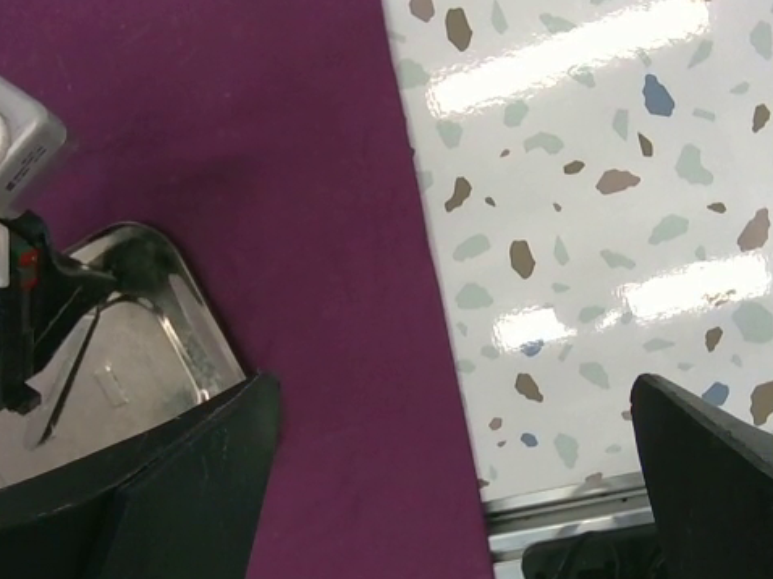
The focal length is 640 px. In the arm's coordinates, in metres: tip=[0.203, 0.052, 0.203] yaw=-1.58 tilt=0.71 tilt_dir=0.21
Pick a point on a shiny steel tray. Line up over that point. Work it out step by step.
Shiny steel tray: at (147, 356)
Going straight down, the gripper lands at: (526, 281)
Offset right in the image ≈ -0.226 m
Offset up in the image ≈ -0.051 m
Image right, in the arm's axes = (cos(yaw), sin(yaw)) = (cos(-1.58), sin(-1.58)) = (-0.009, -1.000)
Image up, in the arm's axes = (-sin(yaw), cos(yaw)) = (1.000, -0.009)
Move = offset right · image right + offset up · image up = -0.226 · (-0.009, -1.000) + (-0.051) · (1.000, -0.009) = (-0.049, 0.226) m
Goal = tip + move = (0.203, 0.052) + (-0.049, 0.226) = (0.154, 0.278) m
Length of the move = √((-0.049)² + 0.226²) = 0.231 m
Lined up already (within 0.02 m)? 0.231 ≥ 0.02, so no
